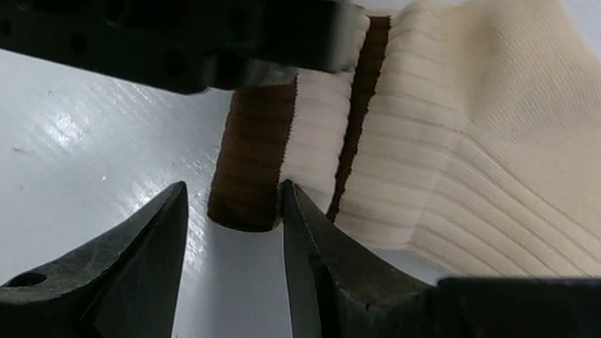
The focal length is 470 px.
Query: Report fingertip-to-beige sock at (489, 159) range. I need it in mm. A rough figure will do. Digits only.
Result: 82
